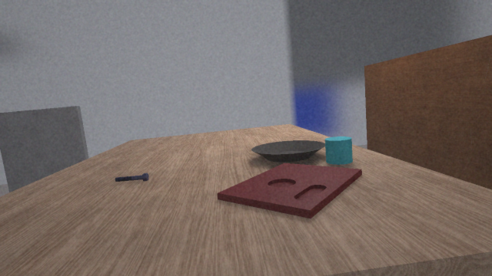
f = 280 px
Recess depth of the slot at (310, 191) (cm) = 0.5
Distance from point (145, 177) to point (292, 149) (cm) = 30.6
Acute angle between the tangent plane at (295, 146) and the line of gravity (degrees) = 61
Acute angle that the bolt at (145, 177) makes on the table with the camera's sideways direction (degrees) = 1
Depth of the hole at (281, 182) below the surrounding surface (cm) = 0.5
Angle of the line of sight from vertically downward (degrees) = 82
